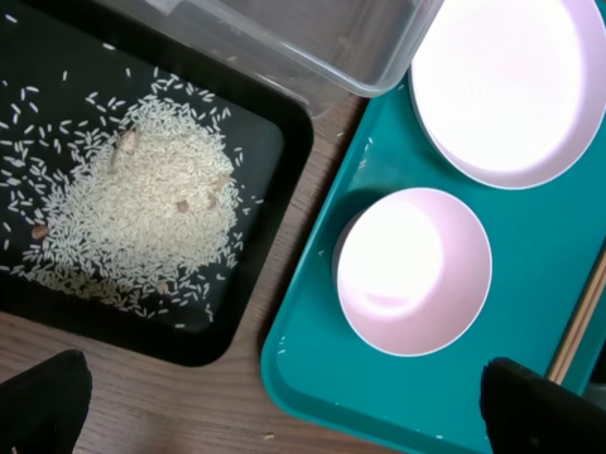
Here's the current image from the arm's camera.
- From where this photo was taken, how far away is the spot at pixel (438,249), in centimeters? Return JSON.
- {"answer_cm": 33.2}
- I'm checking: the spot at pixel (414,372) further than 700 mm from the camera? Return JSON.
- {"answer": false}
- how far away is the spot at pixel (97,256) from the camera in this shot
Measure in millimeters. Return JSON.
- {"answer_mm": 276}
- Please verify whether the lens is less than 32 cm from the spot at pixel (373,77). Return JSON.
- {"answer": true}
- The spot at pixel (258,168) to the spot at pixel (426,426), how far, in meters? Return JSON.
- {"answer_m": 0.267}
